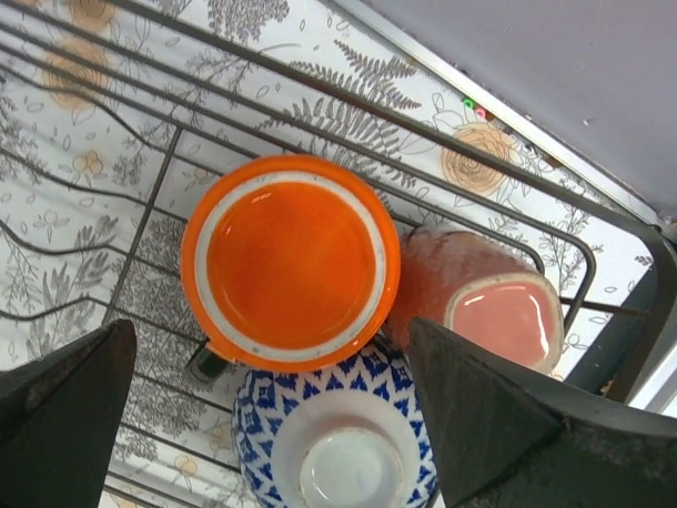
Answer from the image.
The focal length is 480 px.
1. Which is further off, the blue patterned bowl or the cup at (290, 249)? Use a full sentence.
Measured from the camera, the farther of the blue patterned bowl and the cup at (290, 249) is the blue patterned bowl.
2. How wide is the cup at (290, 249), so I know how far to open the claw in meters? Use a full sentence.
The physical width of the cup at (290, 249) comes out to 0.081 m.
